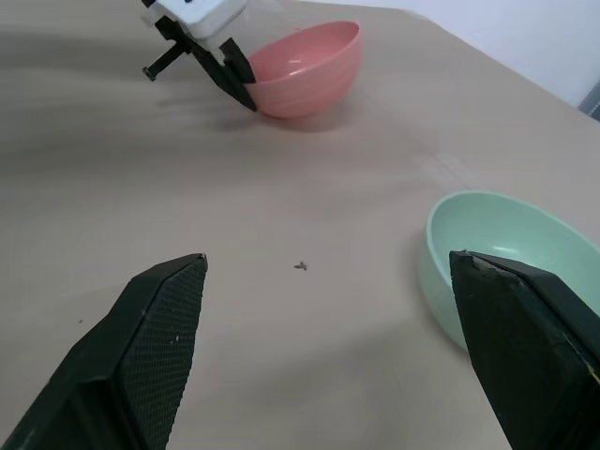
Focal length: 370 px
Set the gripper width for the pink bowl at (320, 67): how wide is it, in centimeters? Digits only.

10.5

